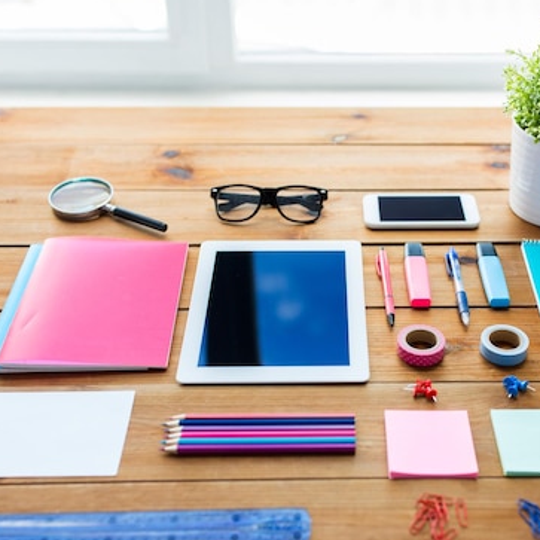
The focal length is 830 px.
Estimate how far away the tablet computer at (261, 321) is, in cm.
109.4
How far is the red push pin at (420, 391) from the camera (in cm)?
99.0
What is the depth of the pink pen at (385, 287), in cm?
114.9
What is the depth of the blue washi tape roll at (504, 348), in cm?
105.1
